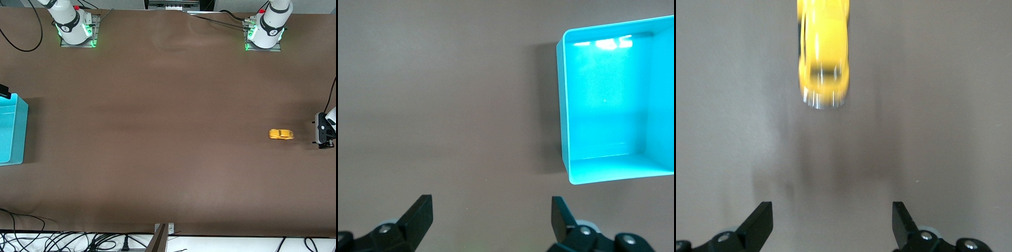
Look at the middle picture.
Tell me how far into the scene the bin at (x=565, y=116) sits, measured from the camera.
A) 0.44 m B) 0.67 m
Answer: A
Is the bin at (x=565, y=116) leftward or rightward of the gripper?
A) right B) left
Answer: A
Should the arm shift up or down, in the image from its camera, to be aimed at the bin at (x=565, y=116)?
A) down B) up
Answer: B
